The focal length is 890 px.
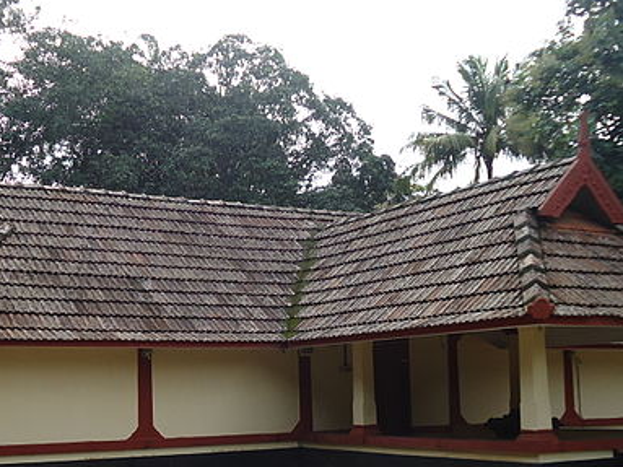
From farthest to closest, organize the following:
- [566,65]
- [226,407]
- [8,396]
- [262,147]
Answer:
[262,147], [566,65], [226,407], [8,396]

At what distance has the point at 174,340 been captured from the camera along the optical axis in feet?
42.7

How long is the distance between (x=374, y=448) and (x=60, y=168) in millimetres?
21679

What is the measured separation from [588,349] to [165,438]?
24.7 ft

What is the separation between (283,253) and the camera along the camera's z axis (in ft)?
56.2

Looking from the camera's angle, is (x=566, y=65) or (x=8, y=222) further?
(x=566, y=65)

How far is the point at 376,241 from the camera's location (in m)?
15.7

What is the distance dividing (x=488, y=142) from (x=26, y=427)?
999 inches

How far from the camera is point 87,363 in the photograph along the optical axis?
12.8 meters

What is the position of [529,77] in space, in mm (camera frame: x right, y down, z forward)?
(5574, -3985, 24853)

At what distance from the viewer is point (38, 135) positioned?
31705 mm

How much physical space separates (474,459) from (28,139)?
80.2ft

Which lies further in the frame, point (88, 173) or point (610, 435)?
point (88, 173)

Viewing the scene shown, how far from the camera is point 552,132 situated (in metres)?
24.2

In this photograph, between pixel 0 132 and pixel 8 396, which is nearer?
pixel 8 396

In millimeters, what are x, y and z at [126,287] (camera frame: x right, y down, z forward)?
(-2917, 833, 13880)

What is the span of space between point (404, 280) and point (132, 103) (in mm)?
19555

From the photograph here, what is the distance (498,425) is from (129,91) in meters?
20.9

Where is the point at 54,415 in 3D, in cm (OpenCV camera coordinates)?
(-369, 261, 1237)

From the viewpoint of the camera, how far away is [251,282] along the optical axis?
51.2 ft

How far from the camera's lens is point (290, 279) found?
16365 millimetres

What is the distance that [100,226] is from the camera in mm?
15109

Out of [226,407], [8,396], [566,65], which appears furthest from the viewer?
[566,65]
